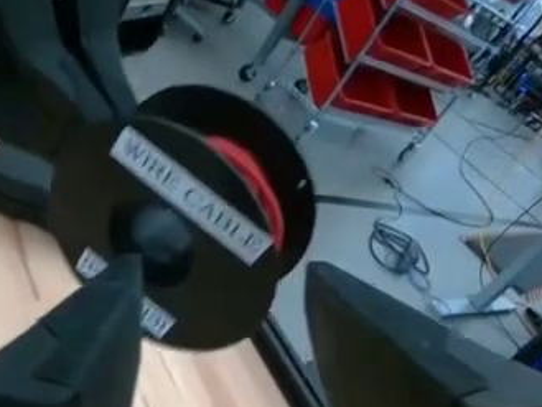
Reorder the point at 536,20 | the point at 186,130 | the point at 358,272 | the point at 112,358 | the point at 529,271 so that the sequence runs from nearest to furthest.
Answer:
the point at 112,358
the point at 186,130
the point at 358,272
the point at 529,271
the point at 536,20

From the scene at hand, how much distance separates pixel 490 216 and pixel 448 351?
13.342 ft

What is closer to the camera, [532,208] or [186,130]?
[186,130]

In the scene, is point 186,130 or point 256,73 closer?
point 186,130

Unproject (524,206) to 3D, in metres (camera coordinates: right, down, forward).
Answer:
(1.881, 0.020, 4.426)

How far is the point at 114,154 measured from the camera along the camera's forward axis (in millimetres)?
129

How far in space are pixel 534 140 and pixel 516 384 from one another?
632.1cm

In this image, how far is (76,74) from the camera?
159 mm

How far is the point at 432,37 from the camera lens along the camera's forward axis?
3.384 m

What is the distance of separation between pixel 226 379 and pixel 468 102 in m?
6.156

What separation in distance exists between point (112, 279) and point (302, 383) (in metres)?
0.379

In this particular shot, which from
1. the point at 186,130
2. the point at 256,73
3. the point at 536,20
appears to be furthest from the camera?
the point at 536,20

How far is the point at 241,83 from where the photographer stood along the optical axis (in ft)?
11.059

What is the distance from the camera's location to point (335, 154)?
10.942ft

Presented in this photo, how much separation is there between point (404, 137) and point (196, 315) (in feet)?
14.049

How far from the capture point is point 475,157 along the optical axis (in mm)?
4868

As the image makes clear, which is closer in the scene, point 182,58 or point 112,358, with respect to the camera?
point 112,358

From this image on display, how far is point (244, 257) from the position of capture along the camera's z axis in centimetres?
12.8

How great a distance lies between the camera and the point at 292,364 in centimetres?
45.2

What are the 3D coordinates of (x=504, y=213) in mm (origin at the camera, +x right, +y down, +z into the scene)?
(1609, 66, 4091)

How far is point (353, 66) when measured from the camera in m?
3.014

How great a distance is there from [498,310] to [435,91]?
5.067 ft

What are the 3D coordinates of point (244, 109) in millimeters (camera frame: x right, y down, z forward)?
(-8, -26, 149)
